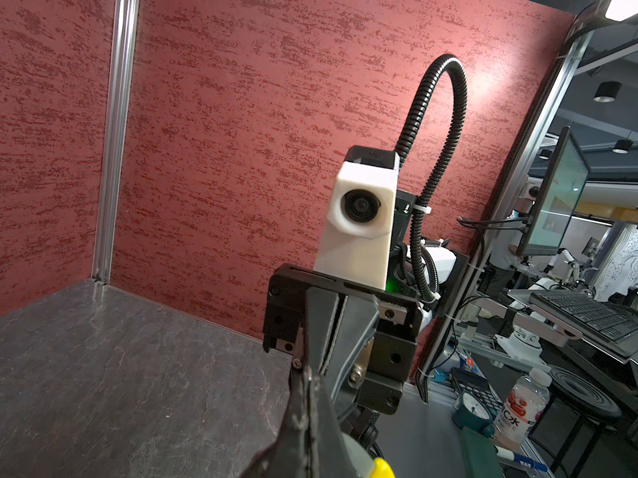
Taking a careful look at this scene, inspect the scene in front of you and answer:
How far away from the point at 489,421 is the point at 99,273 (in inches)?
45.40

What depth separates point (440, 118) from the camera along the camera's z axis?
66.8 cm

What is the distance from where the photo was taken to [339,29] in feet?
2.094

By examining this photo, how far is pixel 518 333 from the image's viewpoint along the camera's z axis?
1.186m

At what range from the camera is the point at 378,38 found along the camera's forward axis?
0.638 meters

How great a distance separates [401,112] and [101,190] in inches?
33.09

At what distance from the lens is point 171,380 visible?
55.7 centimetres

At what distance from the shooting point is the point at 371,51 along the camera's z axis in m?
0.644

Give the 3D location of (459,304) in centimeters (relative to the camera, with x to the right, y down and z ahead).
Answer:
(37.5, 16.3, 73.9)

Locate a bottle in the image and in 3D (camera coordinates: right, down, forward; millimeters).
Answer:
[523, 407], at (492, 381, 671)

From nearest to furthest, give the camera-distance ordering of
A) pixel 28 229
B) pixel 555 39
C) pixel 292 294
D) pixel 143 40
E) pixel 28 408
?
pixel 292 294, pixel 28 408, pixel 28 229, pixel 555 39, pixel 143 40

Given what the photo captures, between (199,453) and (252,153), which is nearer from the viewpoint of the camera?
(199,453)

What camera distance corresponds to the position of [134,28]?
2.167 feet

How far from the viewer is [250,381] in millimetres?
624

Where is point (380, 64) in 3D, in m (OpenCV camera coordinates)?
(0.146, -0.392, 0.649)

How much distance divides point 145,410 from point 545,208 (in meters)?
0.842

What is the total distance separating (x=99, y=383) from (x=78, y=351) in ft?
0.332
